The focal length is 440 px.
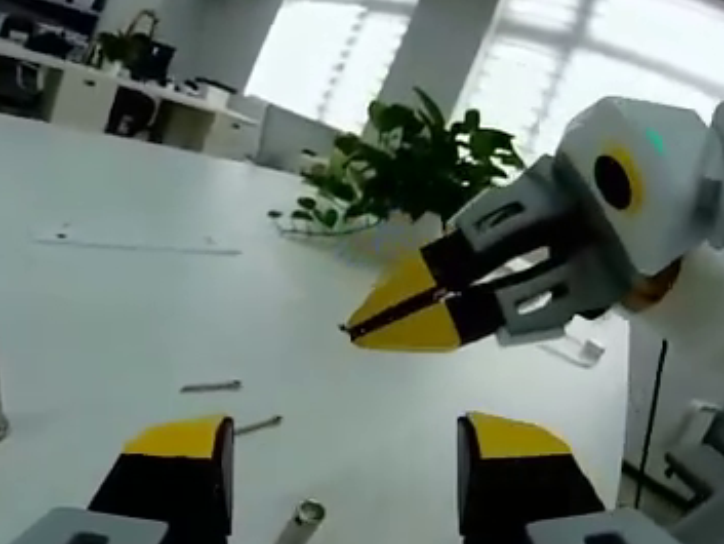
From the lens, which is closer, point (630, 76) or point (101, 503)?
point (101, 503)

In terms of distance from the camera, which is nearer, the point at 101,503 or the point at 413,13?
the point at 101,503

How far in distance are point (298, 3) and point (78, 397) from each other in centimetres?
451.7

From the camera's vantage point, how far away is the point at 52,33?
7.935ft

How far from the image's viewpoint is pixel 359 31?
326.9 cm

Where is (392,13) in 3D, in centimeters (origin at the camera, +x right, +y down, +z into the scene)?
(27.6, -208.2, 306.5)

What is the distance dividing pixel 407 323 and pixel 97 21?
216.55 inches

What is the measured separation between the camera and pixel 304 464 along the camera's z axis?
28.5 cm

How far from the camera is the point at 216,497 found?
0.07 m

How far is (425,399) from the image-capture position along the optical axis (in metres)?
0.44

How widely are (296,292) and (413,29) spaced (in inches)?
116.72

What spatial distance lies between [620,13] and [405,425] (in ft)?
9.34

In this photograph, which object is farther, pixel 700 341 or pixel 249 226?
pixel 249 226

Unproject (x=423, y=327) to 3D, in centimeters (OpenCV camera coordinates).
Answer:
(2.7, 2.5, 19.0)

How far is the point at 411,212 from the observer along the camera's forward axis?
811mm

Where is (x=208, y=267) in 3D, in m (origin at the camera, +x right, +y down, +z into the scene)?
(-0.187, -0.003, 0.507)

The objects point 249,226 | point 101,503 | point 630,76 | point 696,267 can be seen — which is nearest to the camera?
point 101,503

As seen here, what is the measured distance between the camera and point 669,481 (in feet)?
5.49

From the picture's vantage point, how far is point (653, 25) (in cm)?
187.7

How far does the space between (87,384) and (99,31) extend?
535.9 cm

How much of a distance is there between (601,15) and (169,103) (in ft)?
11.47

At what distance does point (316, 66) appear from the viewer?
352.9 centimetres

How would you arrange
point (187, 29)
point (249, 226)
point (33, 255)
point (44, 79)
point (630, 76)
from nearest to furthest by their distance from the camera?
point (33, 255) → point (249, 226) → point (630, 76) → point (44, 79) → point (187, 29)
